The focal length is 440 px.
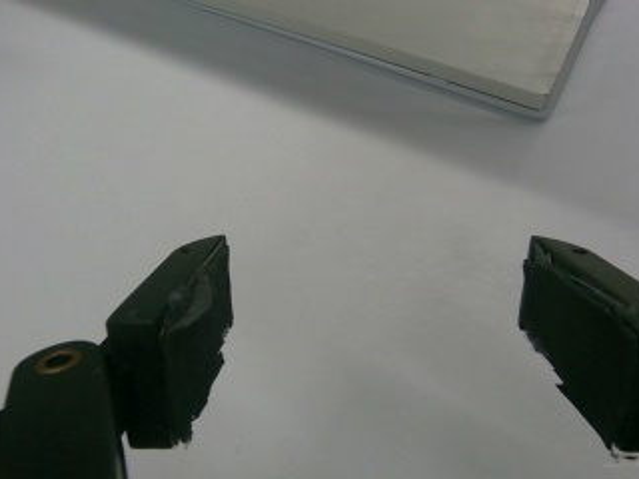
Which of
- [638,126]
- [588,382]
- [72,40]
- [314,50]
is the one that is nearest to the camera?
[588,382]

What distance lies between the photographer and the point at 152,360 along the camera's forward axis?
0.225 ft

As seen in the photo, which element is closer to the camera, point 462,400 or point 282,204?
point 462,400

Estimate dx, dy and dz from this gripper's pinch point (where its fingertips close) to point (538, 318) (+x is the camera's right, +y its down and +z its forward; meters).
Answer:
(0.033, 0.011, -0.021)

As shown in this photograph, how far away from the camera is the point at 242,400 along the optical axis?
0.550 ft

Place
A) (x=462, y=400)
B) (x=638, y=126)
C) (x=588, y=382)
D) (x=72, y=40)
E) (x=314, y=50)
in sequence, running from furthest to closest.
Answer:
(x=72, y=40) > (x=314, y=50) > (x=638, y=126) > (x=462, y=400) > (x=588, y=382)

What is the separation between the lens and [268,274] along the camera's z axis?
193 millimetres

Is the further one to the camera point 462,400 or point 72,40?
point 72,40

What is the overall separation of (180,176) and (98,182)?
0.144 ft

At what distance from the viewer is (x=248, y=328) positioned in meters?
0.18

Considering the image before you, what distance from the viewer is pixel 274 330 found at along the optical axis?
180 mm

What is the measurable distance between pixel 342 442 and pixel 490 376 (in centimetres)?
6.0

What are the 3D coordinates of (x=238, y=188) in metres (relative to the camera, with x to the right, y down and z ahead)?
(-0.040, -0.025, 0.219)

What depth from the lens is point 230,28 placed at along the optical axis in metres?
0.28

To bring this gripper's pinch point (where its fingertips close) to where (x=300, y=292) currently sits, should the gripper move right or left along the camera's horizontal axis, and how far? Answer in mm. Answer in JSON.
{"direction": "left", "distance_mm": 22}

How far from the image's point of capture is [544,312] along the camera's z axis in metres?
0.09

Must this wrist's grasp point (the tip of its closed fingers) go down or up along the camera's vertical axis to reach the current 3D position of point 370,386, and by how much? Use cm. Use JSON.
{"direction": "down", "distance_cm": 4.9}

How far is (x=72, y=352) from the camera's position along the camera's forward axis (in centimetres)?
7.0

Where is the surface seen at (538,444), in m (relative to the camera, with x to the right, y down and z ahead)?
(0.076, 0.071, 0.147)

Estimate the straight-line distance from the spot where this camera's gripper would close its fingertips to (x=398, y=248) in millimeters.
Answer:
82

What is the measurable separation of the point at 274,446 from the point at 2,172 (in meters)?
0.21

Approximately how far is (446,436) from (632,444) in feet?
0.30

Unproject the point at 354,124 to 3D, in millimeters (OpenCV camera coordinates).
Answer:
(19, -61, 231)

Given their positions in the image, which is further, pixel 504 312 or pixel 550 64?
pixel 550 64

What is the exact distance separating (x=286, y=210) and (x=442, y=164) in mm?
79

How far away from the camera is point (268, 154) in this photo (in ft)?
0.75

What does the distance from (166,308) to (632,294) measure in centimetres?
7.8
